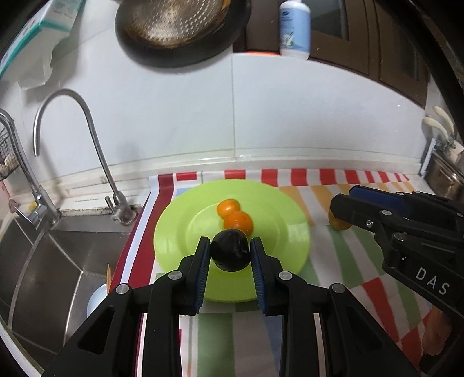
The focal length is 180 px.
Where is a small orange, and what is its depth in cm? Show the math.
Position in the image: (239, 220)
Edges: (226, 217), (253, 226)
Size in pixels = √((253 - 226)² + (226 - 217)²) = 28 px
Actual size ≈ 3.8 cm
Depth = focal length × actual size / size in pixels = 180 × 3.8 / 28 = 24.4 cm
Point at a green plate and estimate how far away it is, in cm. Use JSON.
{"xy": [190, 216], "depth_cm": 27.4}
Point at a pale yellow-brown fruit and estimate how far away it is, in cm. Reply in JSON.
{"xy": [337, 224], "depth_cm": 23.8}
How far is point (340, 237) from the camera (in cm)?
23.4
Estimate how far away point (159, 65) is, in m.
0.219
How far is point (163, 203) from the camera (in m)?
0.318
